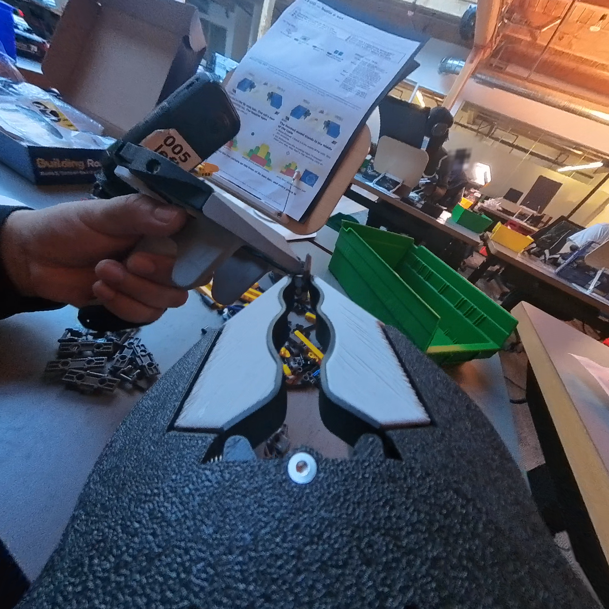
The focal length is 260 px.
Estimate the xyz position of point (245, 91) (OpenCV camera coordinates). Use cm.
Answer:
(-11.8, -42.6, 51.1)

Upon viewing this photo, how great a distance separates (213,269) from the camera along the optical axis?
0.150m

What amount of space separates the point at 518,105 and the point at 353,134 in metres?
6.792

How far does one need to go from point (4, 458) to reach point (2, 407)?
39mm

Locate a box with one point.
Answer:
[49, 141]

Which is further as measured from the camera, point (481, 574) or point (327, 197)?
point (327, 197)

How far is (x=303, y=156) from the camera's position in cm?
48.9

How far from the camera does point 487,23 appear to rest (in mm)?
3877

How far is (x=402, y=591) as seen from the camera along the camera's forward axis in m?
0.038

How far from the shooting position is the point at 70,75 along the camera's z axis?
58.7cm

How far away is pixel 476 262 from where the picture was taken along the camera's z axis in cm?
377.6

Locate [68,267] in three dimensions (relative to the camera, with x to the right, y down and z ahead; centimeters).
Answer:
(-16.5, -2.6, 17.9)

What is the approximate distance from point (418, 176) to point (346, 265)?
151.3 cm

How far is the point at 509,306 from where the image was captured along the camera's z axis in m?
1.979

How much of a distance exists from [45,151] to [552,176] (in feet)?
23.355

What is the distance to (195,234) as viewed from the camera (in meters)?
0.155

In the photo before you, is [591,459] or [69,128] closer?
[591,459]

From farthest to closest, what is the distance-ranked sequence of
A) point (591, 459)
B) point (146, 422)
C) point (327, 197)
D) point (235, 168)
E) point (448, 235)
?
point (448, 235) → point (235, 168) → point (327, 197) → point (591, 459) → point (146, 422)

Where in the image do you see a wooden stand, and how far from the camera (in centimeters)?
[339,179], 47.8 centimeters

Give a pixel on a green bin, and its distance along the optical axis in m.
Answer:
[412,296], 0.351 m
